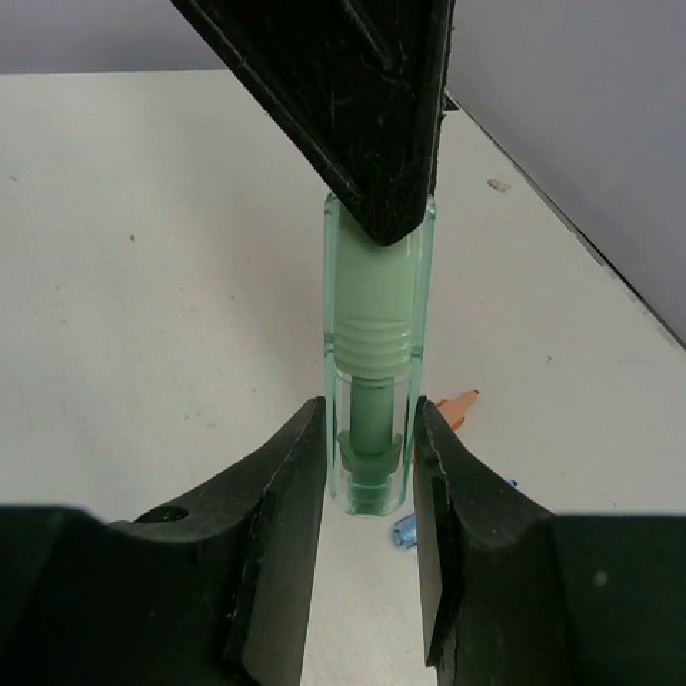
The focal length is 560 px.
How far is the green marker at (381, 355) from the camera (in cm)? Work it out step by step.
Real size ~ 2.4 cm
Opposite edges: (324, 354), (421, 357)
Size in the image = sqrt((421 - 324)**2 + (357 - 354)**2) = 97 px
Distance from the camera = focal length * real size / size in the image = 560 * 2.4 / 97 = 13.9 cm
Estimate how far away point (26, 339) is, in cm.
41.3
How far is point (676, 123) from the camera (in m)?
0.60
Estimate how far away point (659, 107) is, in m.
0.61
